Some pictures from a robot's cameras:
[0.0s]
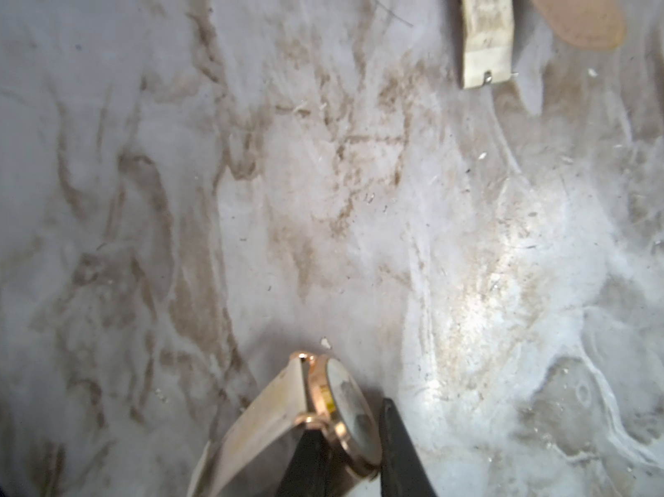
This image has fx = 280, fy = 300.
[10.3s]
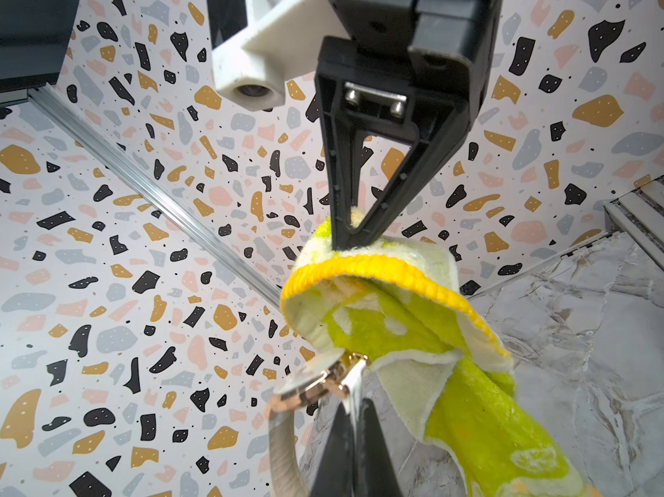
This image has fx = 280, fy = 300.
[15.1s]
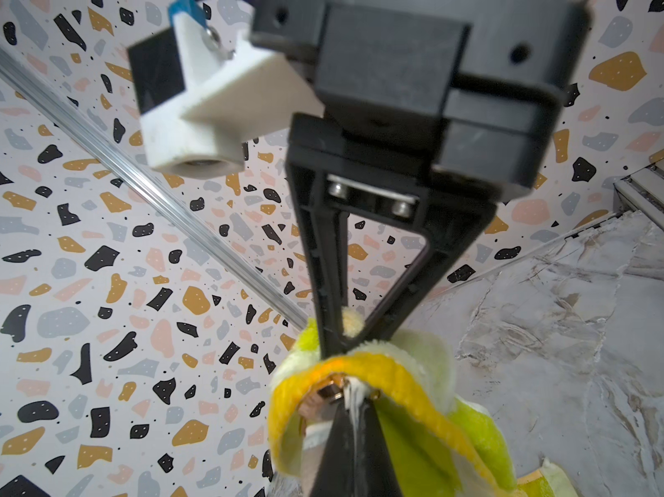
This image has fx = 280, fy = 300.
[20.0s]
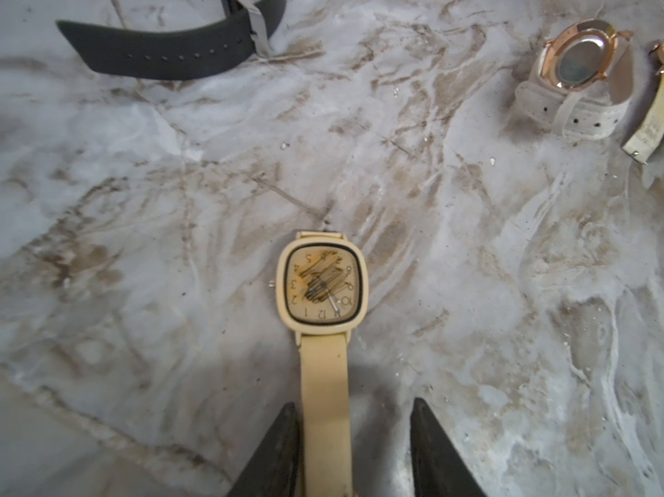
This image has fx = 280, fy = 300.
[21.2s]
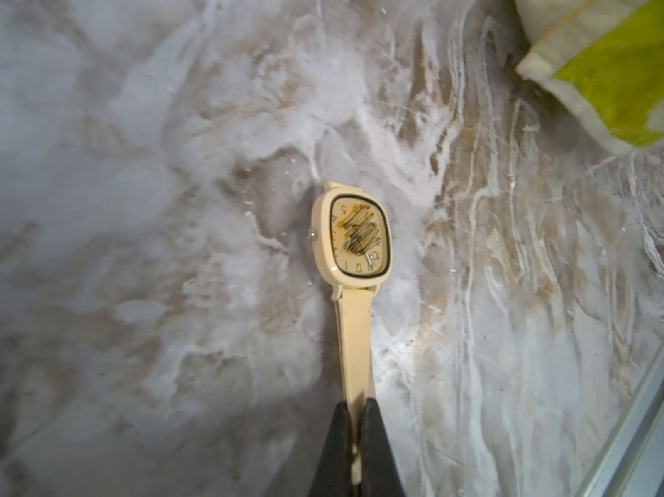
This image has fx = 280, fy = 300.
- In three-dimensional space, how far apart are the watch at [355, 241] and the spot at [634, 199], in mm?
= 210
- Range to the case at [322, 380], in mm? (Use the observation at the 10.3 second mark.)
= 92
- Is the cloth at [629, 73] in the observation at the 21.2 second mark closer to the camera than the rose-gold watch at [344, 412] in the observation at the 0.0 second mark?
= No
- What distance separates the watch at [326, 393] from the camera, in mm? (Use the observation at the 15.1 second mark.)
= 96
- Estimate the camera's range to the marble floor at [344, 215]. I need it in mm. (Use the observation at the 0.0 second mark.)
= 89
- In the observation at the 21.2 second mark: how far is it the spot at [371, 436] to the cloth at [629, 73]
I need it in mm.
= 179
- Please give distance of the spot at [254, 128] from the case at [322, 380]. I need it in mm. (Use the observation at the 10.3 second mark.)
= 597
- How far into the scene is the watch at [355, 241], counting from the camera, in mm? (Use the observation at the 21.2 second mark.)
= 97
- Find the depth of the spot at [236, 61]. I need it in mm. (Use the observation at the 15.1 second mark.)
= 97
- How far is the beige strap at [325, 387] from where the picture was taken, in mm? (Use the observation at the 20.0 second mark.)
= 86
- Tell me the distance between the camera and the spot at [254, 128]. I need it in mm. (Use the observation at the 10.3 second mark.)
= 600
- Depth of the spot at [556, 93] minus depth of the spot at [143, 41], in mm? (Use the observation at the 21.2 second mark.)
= 34
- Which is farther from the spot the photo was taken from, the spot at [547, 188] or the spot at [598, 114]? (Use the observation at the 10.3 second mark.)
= spot at [547, 188]
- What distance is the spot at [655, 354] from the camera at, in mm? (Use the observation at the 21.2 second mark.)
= 155
